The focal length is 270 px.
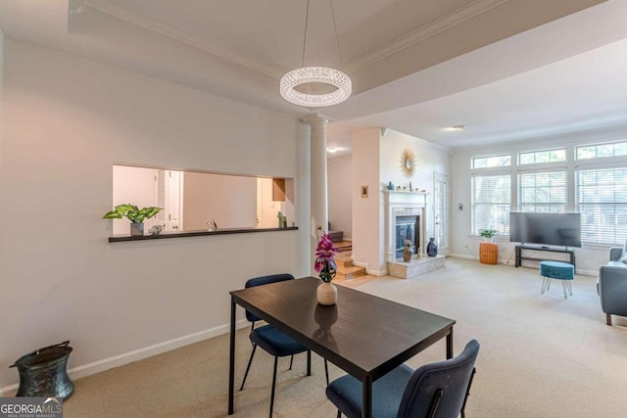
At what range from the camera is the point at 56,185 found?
82.9 inches

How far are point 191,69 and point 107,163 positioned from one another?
43.4 inches

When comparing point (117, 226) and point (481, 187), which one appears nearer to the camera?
point (117, 226)

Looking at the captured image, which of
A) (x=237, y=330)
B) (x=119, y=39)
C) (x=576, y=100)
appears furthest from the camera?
(x=576, y=100)

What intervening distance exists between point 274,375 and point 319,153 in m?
2.76

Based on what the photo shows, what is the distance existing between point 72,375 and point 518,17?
423 centimetres

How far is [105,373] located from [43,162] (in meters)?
1.76

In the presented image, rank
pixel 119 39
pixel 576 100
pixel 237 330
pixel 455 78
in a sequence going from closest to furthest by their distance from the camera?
pixel 119 39, pixel 455 78, pixel 237 330, pixel 576 100

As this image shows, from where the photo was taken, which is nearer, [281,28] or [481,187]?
[281,28]

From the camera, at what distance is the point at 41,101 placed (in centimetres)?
204

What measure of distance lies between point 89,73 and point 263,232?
85.0 inches

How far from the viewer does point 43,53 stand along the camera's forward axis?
2055mm

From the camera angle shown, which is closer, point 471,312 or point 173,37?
point 173,37

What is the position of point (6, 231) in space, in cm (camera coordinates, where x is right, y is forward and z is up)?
(-219, 193, -16)

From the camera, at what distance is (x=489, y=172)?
22.2 ft

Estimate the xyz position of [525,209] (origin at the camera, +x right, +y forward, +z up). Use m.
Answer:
(4.92, 6.28, 0.00)

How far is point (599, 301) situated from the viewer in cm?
396

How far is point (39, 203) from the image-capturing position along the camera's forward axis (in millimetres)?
2047

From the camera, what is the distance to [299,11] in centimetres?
206

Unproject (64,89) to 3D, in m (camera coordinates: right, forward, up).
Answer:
(-1.96, 2.12, 0.94)

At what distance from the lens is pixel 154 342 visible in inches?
100

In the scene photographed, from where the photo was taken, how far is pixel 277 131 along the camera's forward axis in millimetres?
3432

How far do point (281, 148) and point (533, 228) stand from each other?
19.2ft
